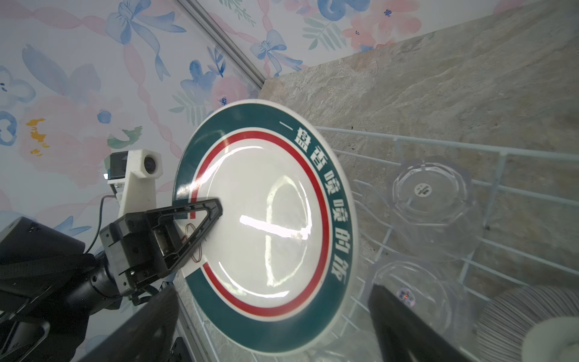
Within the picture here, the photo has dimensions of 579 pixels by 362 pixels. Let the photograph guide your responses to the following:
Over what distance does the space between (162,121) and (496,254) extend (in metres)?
0.705

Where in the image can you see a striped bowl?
(516, 320)

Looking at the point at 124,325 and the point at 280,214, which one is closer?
the point at 124,325

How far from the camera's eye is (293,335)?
158 mm

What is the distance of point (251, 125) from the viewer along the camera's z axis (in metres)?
0.176

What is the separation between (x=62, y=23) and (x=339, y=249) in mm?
674

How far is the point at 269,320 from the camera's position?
17.6 centimetres

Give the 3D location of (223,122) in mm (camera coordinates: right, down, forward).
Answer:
(-47, -51, 189)

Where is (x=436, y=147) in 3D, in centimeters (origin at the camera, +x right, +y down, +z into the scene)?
(23.6, -4.5, 29.3)

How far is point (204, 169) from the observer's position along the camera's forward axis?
21.6 cm

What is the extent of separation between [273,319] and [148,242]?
0.458 ft

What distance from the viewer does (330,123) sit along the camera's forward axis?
447 mm

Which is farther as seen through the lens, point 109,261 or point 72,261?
point 72,261

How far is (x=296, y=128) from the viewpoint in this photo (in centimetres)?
14.7

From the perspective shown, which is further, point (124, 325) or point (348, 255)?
point (348, 255)

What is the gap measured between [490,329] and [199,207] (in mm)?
278

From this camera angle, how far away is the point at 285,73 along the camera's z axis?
66.5 centimetres

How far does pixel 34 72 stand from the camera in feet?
1.352
